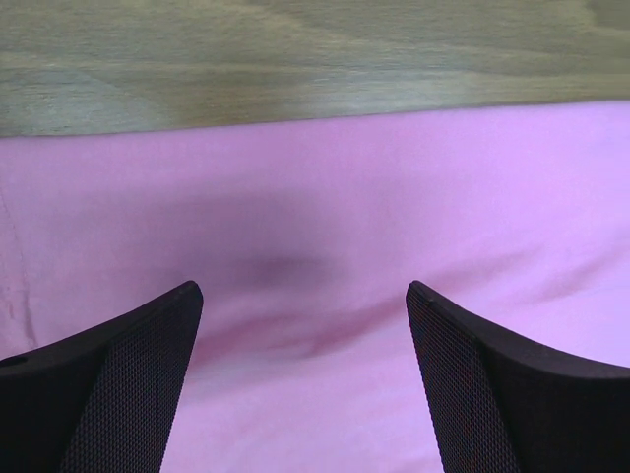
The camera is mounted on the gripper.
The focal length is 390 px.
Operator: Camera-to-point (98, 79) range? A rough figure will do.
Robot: 140 millimetres.
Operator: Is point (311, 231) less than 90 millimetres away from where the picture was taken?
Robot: Nope.
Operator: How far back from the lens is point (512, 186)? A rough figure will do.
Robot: 198 millimetres.
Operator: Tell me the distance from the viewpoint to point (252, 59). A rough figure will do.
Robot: 152 millimetres.
